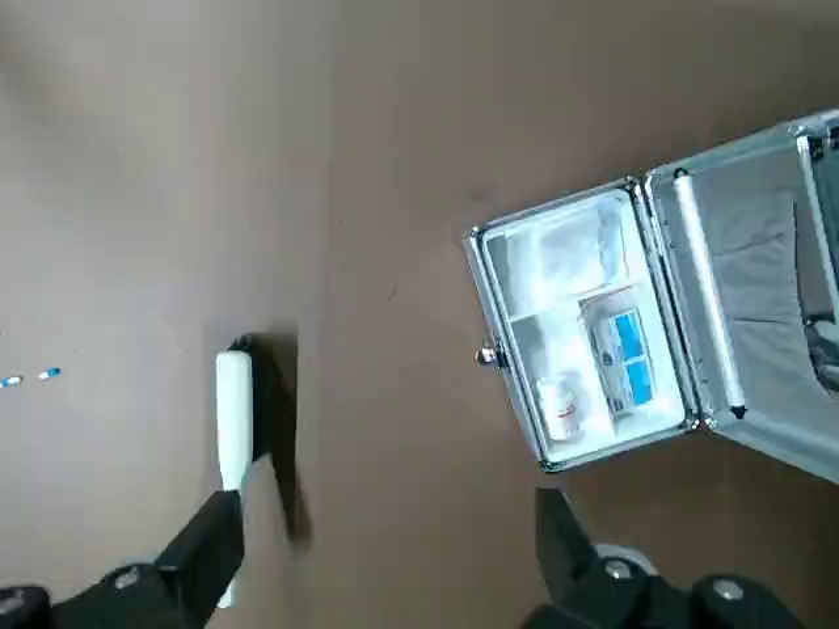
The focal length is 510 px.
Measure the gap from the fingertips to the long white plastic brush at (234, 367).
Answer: 43 cm
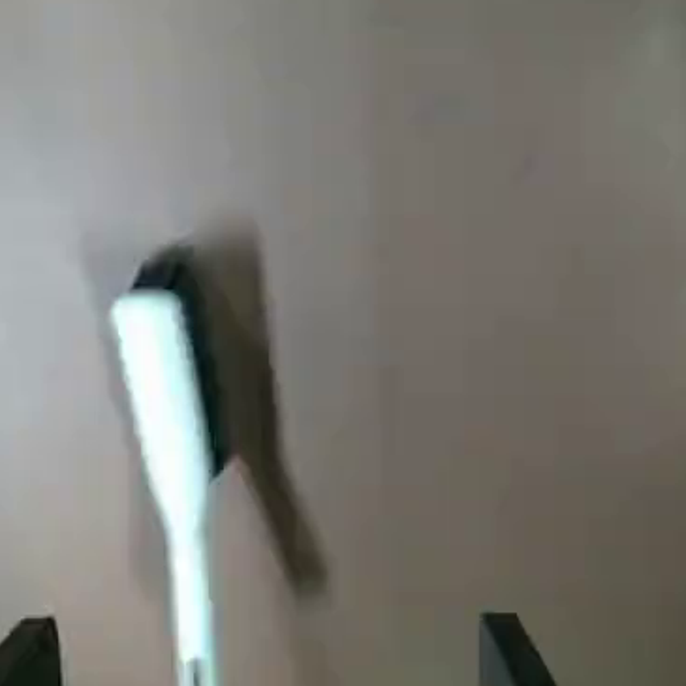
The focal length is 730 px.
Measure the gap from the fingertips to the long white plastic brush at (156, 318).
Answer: 28 cm
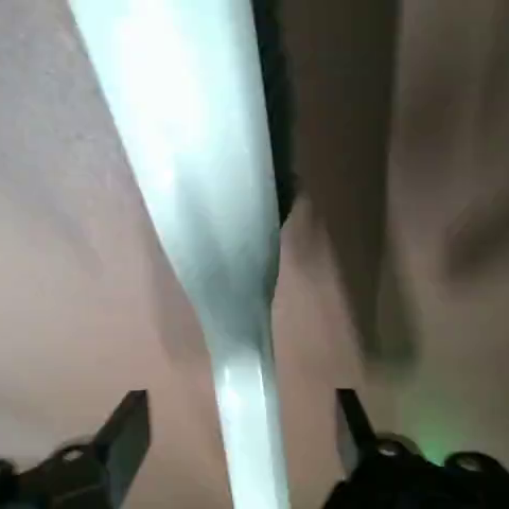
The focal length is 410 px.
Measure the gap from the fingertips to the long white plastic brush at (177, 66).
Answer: 12 cm
